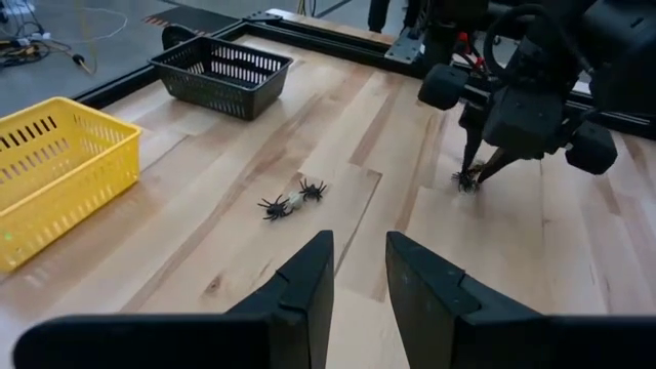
<question>If this photo were rotated 90 degrees clockwise, would the yellow bin located at column 69, row 147 end up nearer the top or bottom?</question>
<answer>top</answer>
<question>Which side of the black spider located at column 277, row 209 do I put my fingers on to slide it farther from the gripper, right or left, in the camera view?</question>
<answer>right</answer>
<question>A hand reaching in from which edge of the photo is more likely to knock the yellow bin located at column 69, row 147, right or left?</question>
<answer>left</answer>
